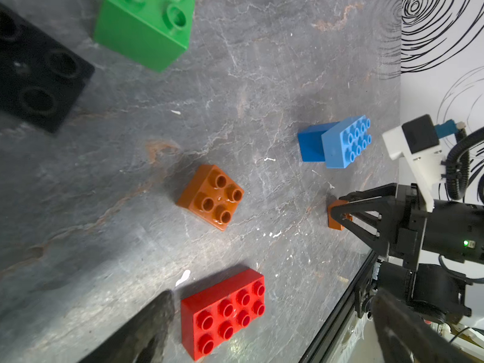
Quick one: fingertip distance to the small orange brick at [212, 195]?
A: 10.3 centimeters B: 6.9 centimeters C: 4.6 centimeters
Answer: B
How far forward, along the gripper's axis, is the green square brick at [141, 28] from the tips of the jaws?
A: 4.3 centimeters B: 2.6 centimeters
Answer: A
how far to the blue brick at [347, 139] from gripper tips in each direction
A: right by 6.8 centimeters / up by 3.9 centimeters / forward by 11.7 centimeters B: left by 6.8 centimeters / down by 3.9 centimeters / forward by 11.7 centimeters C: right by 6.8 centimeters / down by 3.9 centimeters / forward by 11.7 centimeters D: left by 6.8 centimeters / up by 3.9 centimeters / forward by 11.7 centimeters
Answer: A
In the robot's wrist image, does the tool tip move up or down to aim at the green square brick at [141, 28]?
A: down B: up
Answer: B
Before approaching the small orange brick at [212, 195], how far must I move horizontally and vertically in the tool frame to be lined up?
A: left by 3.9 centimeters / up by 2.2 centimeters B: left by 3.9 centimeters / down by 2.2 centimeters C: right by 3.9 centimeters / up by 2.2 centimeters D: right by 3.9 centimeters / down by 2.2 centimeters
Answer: A
